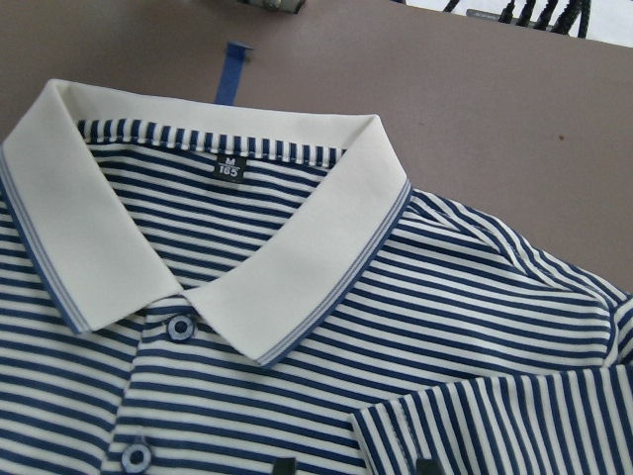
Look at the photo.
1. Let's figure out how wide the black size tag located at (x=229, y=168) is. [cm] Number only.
1.3
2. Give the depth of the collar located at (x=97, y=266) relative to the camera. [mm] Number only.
191
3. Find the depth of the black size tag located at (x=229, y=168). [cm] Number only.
21.9
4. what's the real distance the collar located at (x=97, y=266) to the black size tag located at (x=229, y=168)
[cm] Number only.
7.3
